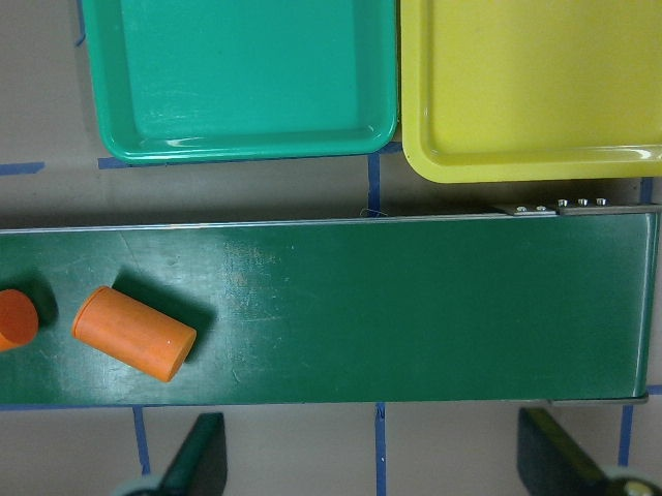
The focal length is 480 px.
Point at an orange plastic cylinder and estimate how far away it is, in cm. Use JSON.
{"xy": [114, 322], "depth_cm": 36.5}
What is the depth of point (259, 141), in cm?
41.2
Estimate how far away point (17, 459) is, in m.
0.506
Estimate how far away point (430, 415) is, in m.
0.472
